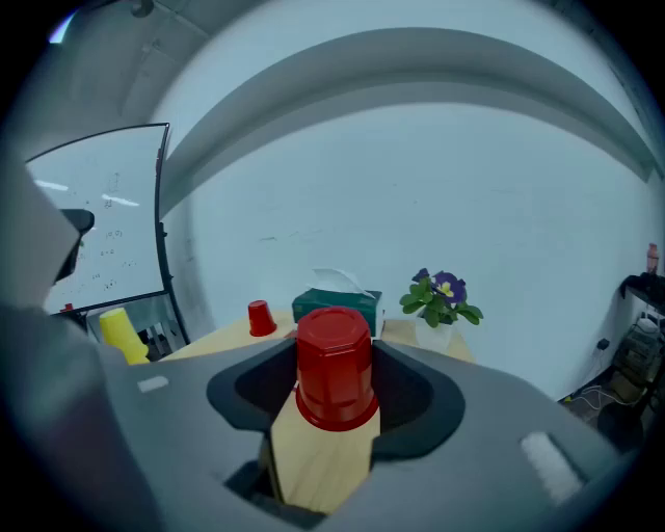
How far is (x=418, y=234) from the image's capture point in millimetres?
358

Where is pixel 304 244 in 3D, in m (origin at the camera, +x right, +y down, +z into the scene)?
(-0.092, -0.056, 0.458)

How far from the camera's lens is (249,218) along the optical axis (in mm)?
512

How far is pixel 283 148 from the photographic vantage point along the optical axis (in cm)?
43.2

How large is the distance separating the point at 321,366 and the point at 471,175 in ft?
1.620

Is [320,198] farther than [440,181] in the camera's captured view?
Yes

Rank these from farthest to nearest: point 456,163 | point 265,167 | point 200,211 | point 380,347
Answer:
point 200,211
point 265,167
point 456,163
point 380,347

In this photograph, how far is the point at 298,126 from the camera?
0.403 m

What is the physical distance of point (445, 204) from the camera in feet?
1.068

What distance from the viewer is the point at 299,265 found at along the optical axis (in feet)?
1.552

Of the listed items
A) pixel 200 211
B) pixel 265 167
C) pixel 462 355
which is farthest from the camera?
pixel 200 211

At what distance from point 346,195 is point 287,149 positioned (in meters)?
0.265

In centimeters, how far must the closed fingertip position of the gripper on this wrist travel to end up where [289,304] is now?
43.6

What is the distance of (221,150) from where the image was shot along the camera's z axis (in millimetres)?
518

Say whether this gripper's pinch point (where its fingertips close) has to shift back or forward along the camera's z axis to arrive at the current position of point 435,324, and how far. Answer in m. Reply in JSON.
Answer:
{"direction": "forward", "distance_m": 0.093}

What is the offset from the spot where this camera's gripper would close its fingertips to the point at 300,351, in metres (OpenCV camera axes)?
(-0.014, -0.001, -0.023)

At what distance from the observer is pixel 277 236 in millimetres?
483

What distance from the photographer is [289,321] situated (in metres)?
0.413

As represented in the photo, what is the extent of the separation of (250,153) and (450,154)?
64.6 cm

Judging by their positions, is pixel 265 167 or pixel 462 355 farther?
pixel 265 167

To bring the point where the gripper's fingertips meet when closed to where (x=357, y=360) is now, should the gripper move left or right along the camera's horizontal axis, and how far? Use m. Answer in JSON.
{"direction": "right", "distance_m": 0.019}

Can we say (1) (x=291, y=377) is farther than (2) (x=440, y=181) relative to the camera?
No

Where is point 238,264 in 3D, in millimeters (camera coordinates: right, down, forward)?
(-385, 4, 561)

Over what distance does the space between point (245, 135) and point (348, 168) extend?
1.556 ft

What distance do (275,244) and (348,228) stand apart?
0.804ft

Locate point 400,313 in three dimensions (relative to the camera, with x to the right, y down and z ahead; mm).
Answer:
(173, 134, 392)

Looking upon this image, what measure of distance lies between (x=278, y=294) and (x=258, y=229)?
23.8 cm
